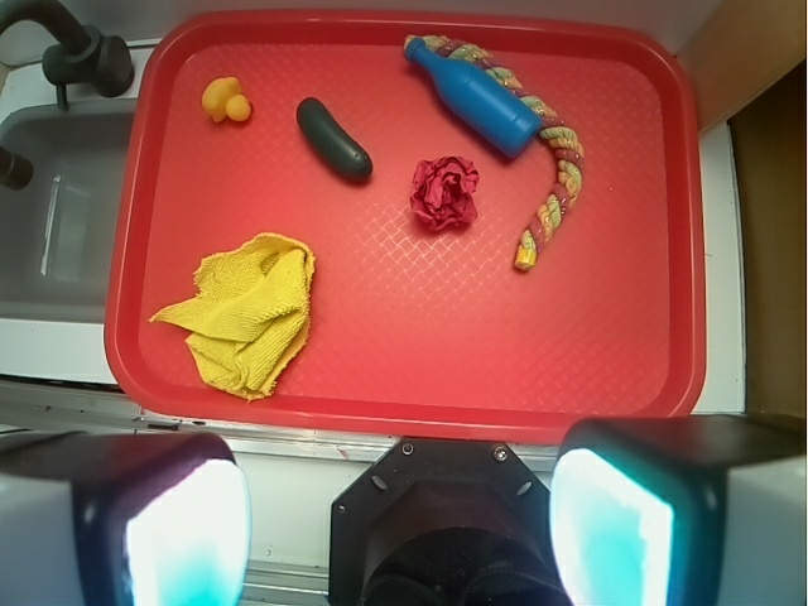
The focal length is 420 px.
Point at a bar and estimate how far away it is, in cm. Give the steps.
Location: (332, 138)
Edge pixels: (298, 105), (365, 180)
Size in the image = √((365 − 298)² + (180 − 105)²) = 101 px
Actual size ≈ 7.3 cm
Distance from the camera = focal length × actual size ÷ size in the image = 420 × 7.3 ÷ 101 = 30.4 cm
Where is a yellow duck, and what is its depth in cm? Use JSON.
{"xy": [226, 101], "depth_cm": 29.6}
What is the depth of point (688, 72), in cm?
29.7
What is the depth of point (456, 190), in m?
0.265
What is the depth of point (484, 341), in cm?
28.8
